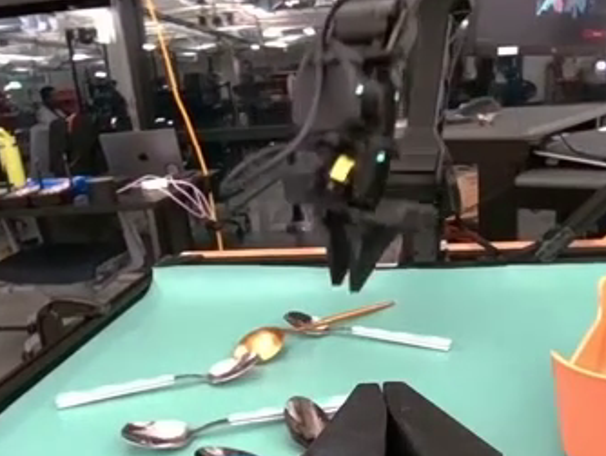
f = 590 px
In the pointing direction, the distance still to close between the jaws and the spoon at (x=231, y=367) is 37.4 cm.
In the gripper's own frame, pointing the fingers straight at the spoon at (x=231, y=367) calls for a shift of 9.2 cm to the left and 17.6 cm down.
